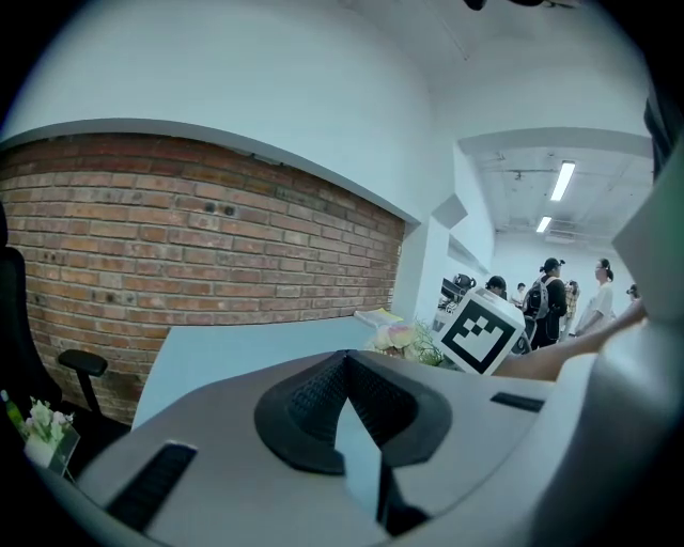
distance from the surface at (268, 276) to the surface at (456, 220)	138.1cm.
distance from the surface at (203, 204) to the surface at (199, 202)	1.8cm.
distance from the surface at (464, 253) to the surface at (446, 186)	168.0cm.
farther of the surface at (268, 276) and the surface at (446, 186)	The surface at (446, 186).
